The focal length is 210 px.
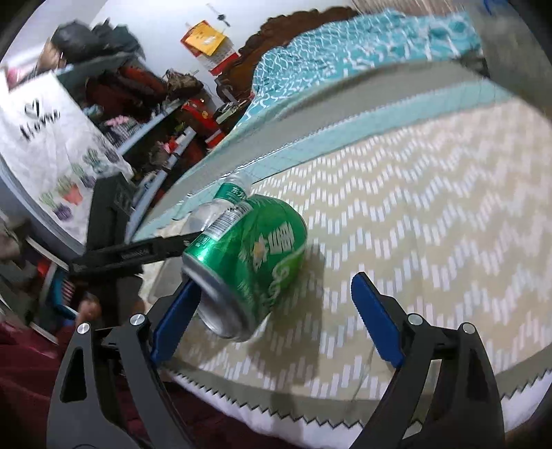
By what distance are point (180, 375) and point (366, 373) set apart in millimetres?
198

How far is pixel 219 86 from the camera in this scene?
1969 mm

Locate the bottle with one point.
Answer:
[207,214]

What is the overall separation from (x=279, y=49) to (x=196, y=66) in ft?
3.163

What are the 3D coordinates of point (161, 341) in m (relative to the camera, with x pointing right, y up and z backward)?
(-0.043, -0.045, -0.063)

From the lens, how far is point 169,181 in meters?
1.529

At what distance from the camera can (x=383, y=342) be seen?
0.226 ft

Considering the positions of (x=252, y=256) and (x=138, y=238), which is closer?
(x=252, y=256)

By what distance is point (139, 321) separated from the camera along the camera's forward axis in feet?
0.212

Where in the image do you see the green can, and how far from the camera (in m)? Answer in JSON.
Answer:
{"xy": [252, 256], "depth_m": 0.113}

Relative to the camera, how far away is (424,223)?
5.43 inches

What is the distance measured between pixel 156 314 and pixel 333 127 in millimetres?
352

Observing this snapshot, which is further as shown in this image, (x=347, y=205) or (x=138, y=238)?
(x=138, y=238)

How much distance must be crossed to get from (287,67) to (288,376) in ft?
6.577

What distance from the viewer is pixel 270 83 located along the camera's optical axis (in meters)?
1.310

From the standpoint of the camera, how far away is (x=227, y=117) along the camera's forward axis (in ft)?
6.236

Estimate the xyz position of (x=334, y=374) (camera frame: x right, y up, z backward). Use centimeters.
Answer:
(3.9, -10.1, -11.1)

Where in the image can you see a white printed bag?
[52, 144]

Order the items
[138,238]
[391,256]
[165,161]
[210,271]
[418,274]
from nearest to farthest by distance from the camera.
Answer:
[210,271]
[418,274]
[391,256]
[138,238]
[165,161]

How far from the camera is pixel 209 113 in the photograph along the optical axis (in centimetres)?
205.5
